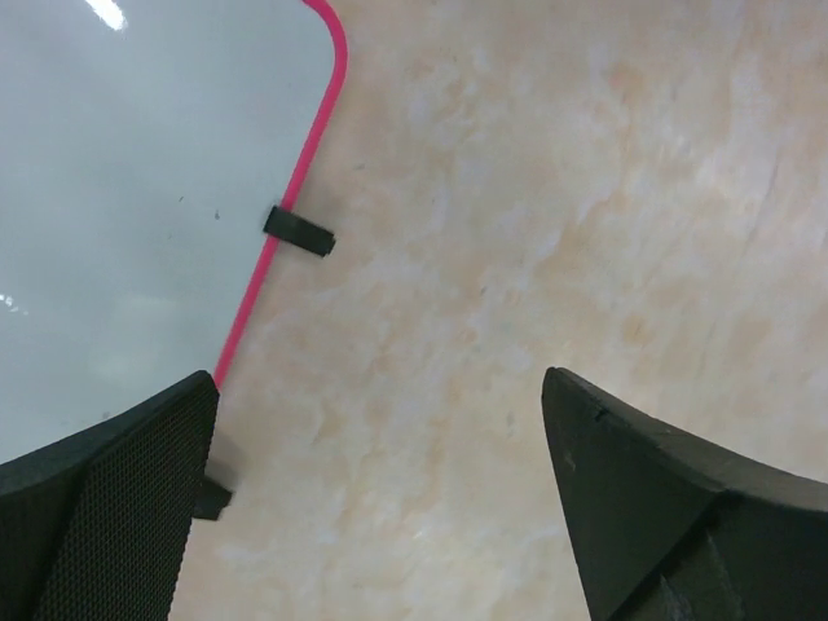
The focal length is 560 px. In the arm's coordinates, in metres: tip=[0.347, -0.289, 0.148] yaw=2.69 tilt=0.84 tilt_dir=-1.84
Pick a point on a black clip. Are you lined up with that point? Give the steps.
Black clip: pixel (287, 227)
Spot straight below the gripper: (431, 337)
Error right in the picture: about -0.060 m
Error up in the picture: about 0.051 m
Picture right, in the arm's axes = (cos(yaw), sin(yaw)) = (cos(2.69), sin(2.69)) = (-0.900, 0.436)
Picture up, in the arm's axes = (-sin(yaw), cos(yaw)) = (-0.436, -0.900)
Move = error right * picture right + error up * picture up = -0.060 * (-0.900, 0.436) + 0.051 * (-0.436, -0.900) = (0.032, -0.072) m
Goal = tip + move = (0.347, -0.289) + (0.032, -0.072) = (0.379, -0.361) m
Length of the move = sqrt(0.032^2 + (-0.072)^2) = 0.079 m
Lined up (within 0.02 m)? 0.079 >= 0.02, so no
